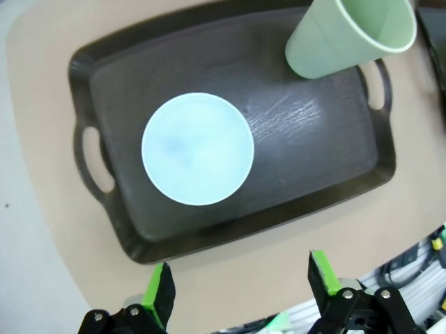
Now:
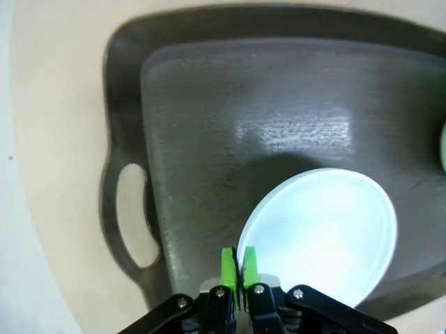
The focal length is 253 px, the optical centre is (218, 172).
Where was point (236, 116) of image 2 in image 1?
[143, 87]
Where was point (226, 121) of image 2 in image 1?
[137, 91]
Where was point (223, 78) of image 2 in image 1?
[132, 68]
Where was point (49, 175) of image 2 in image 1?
[44, 147]
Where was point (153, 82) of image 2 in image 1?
[95, 80]
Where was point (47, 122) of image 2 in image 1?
[40, 116]
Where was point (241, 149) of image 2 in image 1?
[149, 104]
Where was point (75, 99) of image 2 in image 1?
[55, 99]
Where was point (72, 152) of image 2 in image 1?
[56, 129]
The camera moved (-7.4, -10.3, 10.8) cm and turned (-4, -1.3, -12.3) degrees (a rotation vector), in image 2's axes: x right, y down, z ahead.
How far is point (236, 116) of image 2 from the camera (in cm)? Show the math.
Match in image 1: (143, 87)
Lens distortion: too large to triangulate
Depth: about 18.0 cm
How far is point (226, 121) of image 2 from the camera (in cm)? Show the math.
Match in image 1: (137, 91)
Lens distortion: too large to triangulate
Depth: about 18.1 cm
